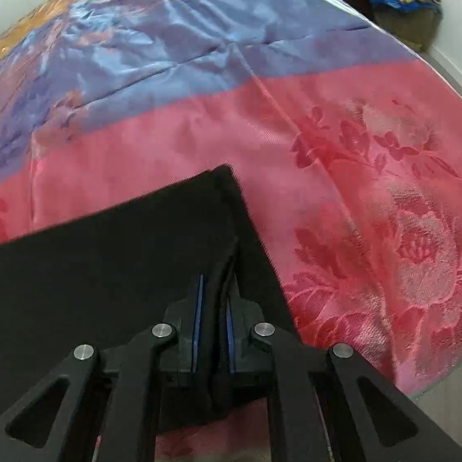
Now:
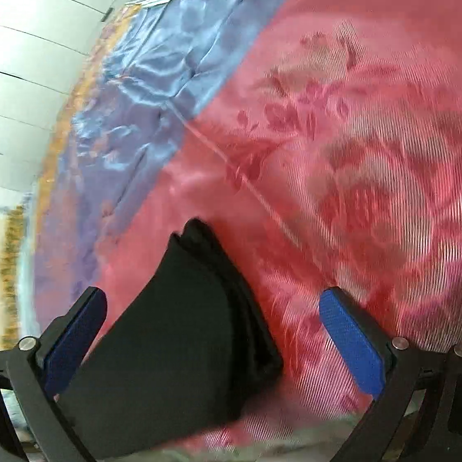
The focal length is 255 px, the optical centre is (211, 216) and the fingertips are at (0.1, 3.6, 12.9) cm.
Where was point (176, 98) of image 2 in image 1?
[244, 48]
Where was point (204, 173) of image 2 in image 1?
[261, 129]
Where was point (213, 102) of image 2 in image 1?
[289, 79]
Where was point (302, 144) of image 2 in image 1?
[367, 170]
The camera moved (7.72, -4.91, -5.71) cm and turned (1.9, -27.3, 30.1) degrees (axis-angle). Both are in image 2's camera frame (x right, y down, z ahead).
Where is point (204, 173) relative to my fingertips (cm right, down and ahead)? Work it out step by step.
Match in image 1: (261, 129)
Lens distortion: small
Corrected for the turn = (261, 129) rotated by (-1.9, 27.3, -30.1) degrees = (340, 73)
Shift in x = 340 - 204 = 136 px
Pixels from centre = 340 - 211 = 129 px
Depth = (focal length × move right - pixels from centre × move ahead) / shift = (255 × 7.72 - 129 × (-5.71)) / 136 = (1968.6 - (-736.59)) / 136 = 2705.19 / 136 = 19.9 cm
Right of the camera = (x - centre x) × depth / focal length = (204 - 211) × 19.9 / 255 = -0.5 cm
Down from the camera = (y - centre y) × depth / focal length = (173 - 216) × 19.9 / 255 = -3.4 cm
From the fingertips = (right, down, depth) - fingertips = (-0.5, -3.4, 19.9) - (0.1, 3.6, 12.9) = (-0.6, -7.0, 7.0) cm
If I closed now, would that point be between the fingertips? no
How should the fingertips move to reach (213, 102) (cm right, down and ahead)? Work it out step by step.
Match in image 1: (289, 79)
Lens distortion: large, but it has little effect on this depth
Corrected for the turn = (289, 79) rotated by (-1.9, 27.3, -30.1) degrees = (339, 2)
Shift in x = 339 - 213 = 126 px
Pixels from centre = 339 - 211 = 128 px
Depth = (focal length × move right - pixels from centre × move ahead) / shift = (255 × 7.72 - 128 × (-5.71)) / 126 = (1968.6 - (-730.88)) / 126 = 2699.48 / 126 = 21.4 cm
Right of the camera ≈ 0.2 cm
Down from the camera ≈ -10.3 cm
From the fingertips = (right, down, depth) - fingertips = (0.2, -10.3, 21.4) - (0.1, 3.6, 12.9) = (0.1, -13.9, 8.5) cm
If I closed now, would that point be between the fingertips? no
